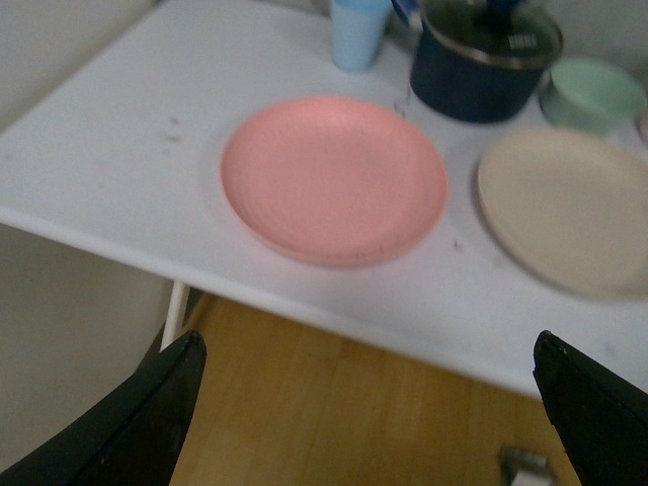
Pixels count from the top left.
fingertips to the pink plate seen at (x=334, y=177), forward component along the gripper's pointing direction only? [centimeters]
33.5 cm

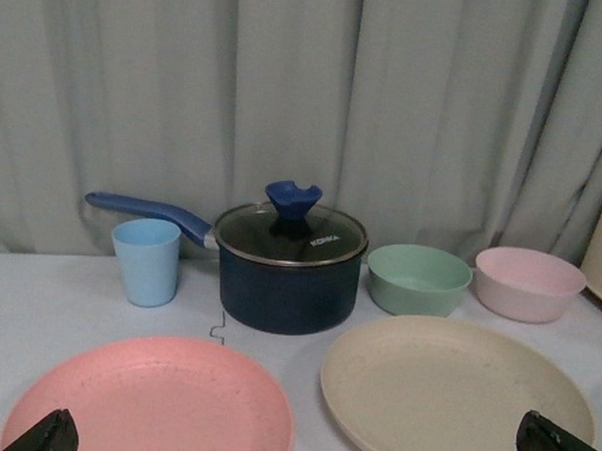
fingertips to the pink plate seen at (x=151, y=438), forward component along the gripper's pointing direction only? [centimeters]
25.2 cm

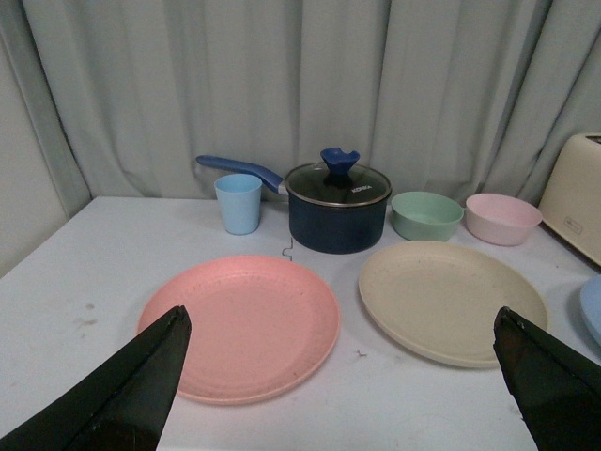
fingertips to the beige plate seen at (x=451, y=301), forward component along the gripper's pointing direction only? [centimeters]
29.7 cm

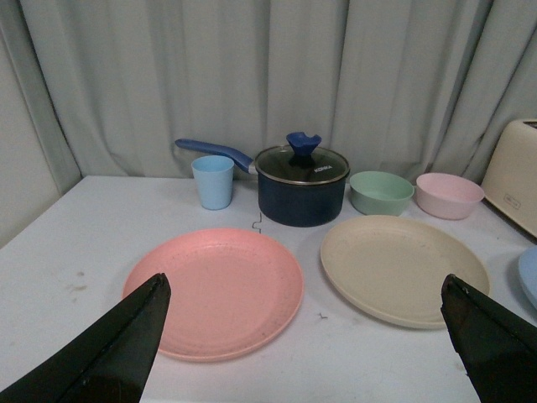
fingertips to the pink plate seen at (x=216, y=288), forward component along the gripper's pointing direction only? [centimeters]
25.7 cm

